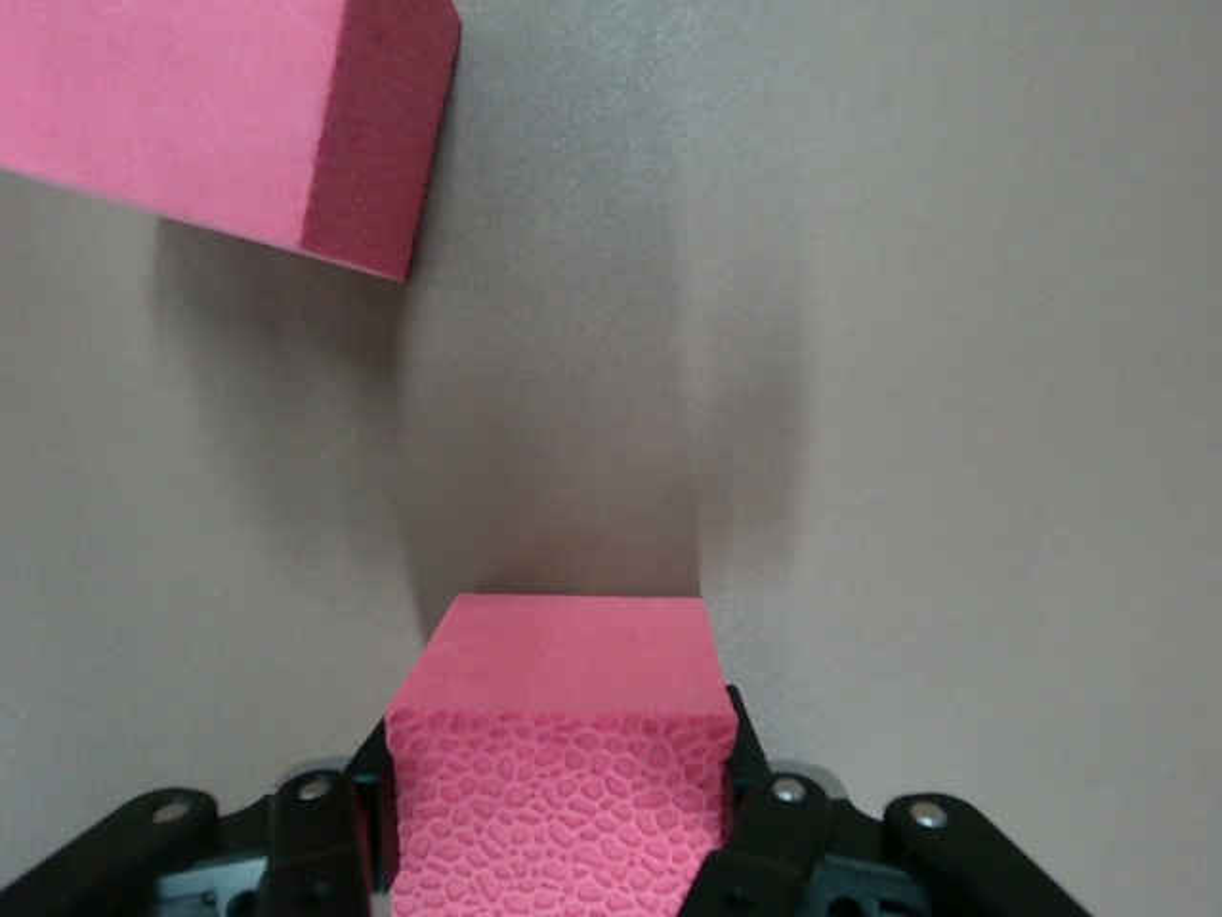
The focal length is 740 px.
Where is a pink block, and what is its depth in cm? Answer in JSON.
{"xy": [562, 726], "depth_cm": 12.2}
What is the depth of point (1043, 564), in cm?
18.2
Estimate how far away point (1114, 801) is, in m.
0.19
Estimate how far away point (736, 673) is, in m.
0.18
